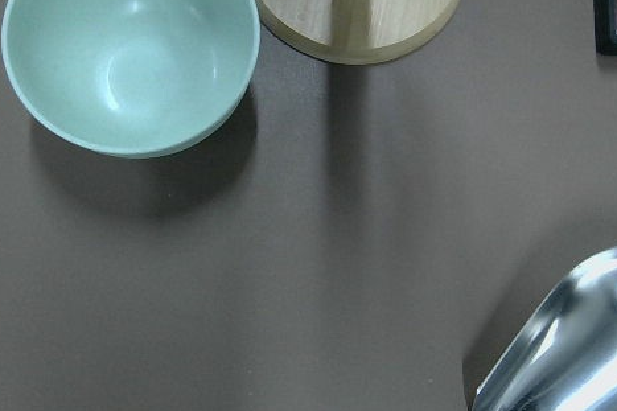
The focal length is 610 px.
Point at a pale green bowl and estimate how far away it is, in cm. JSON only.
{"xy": [131, 28], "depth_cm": 36.9}
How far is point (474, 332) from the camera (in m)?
0.36
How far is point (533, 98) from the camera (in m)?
0.39
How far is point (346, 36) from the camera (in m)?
0.38
